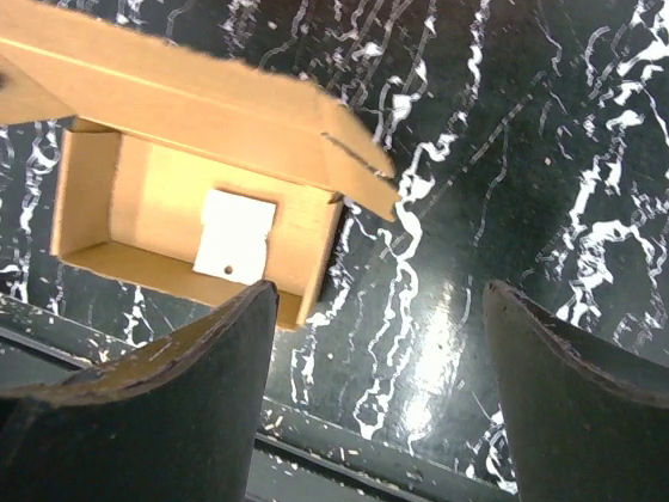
Input: Does a rightward nudge carry the small white tag located at column 232, row 252 toward the centre or away from the centre of the image?
Output: toward the centre
Input: If the cardboard located at column 176, row 123 is the target, which direction of camera turn would worsen the aim, right or left?
Output: right
